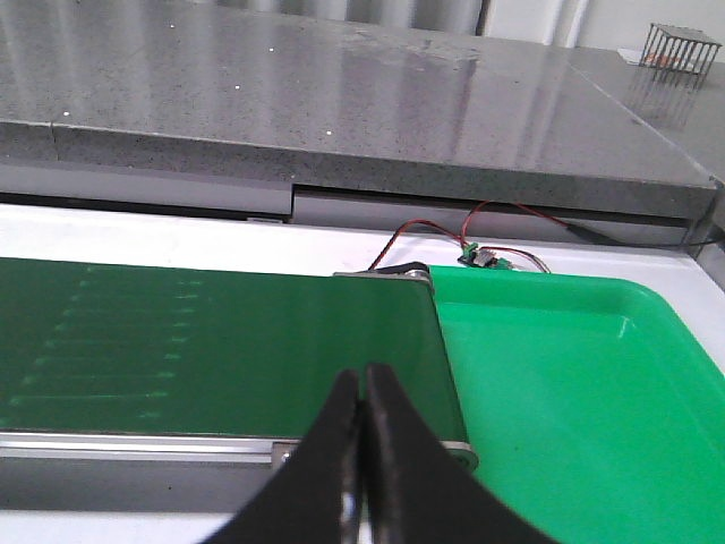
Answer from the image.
Measured from the camera, the bright green tray at 565,384 is 45 centimeters away.
Between the point at 171,241 and the point at 240,78, the one lying at greater depth is the point at 240,78.
Measured from the camera, the point at 75,272 is 39 centimeters away.
The estimated depth of the point at 318,292 from the camera is 41 centimeters.
Between the point at 352,33 and the point at 198,306, the one more in the foreground is the point at 198,306.
The point at 406,272 has a depth from the camera of 45 centimeters.
The bright green tray at 565,384 lies at a distance from the point at 318,292 of about 21 centimeters.
